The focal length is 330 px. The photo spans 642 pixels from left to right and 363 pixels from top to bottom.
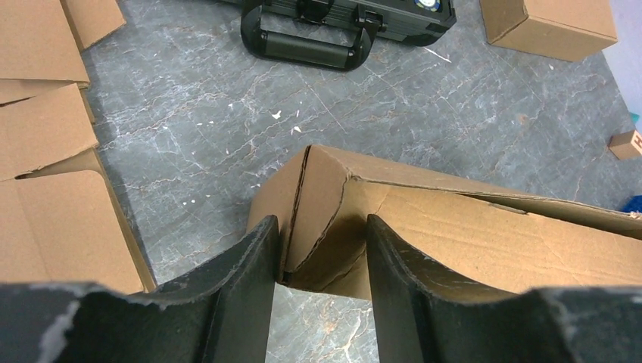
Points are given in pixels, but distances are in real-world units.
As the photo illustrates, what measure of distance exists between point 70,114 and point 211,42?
5.65 inches

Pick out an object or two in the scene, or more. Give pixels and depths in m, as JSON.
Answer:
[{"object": "box", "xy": [455, 227], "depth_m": 0.167}]

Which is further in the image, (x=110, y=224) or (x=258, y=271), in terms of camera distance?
(x=110, y=224)

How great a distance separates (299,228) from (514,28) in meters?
0.442

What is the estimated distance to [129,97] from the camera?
291 millimetres

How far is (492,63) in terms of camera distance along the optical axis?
0.462 meters

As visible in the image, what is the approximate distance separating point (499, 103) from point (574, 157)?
15.4cm

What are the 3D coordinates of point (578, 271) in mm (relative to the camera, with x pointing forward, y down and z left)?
(195, 53, -152)

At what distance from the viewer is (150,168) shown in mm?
286

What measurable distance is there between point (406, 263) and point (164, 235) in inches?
9.86

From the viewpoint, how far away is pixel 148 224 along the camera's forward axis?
0.278 meters

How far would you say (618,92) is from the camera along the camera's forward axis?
55.8 cm

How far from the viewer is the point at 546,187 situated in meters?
0.451

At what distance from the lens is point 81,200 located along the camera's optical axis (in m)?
0.241

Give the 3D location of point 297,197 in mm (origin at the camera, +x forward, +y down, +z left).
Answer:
(173, 8, 15)

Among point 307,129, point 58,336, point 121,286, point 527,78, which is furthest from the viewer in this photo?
point 527,78

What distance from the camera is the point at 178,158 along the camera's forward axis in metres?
0.296

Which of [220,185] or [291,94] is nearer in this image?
[220,185]
